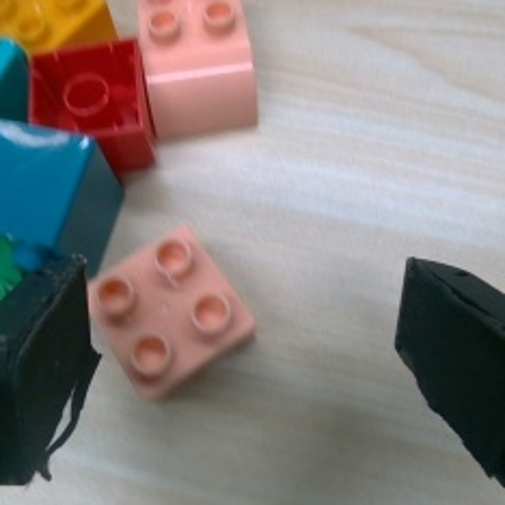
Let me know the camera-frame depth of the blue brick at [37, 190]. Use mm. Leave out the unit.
111
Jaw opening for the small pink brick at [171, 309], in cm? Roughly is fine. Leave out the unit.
3
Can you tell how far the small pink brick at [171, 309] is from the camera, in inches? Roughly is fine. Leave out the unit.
4
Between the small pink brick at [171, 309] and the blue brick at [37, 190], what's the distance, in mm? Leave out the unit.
43
